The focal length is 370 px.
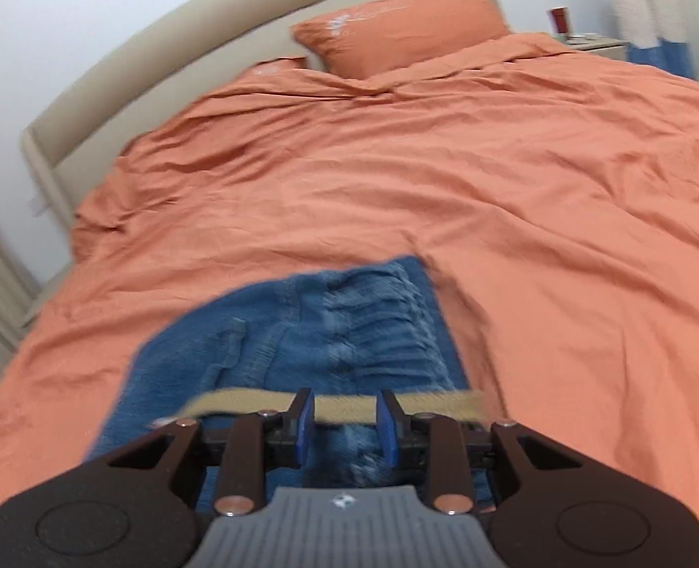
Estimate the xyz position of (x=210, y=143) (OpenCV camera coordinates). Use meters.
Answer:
(-0.383, -0.393, 0.926)

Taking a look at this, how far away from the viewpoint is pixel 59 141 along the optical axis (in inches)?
43.23

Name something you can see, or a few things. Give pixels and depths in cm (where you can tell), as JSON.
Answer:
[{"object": "jeans", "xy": [260, 342], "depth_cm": 27.9}, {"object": "drawstring", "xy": [344, 402]}]

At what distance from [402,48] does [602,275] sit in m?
1.022

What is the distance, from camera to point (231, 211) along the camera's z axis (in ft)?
2.134

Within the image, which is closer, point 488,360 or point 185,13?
point 488,360

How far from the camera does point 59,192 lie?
1.188m

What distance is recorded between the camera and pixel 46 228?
1.359 metres

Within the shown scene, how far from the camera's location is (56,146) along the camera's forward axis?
1.105 meters

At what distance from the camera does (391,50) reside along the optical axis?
97.8cm

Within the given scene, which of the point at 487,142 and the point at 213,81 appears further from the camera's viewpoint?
the point at 213,81

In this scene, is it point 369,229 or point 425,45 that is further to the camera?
point 425,45

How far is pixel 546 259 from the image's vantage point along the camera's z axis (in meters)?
0.285

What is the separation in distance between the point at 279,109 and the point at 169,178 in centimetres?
35.6

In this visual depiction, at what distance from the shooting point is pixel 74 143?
44.19 inches

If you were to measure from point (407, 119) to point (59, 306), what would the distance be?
2.946 feet

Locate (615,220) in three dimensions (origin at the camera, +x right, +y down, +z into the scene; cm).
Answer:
(25.1, -6.5, 28.3)

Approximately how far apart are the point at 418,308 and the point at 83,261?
1171 mm
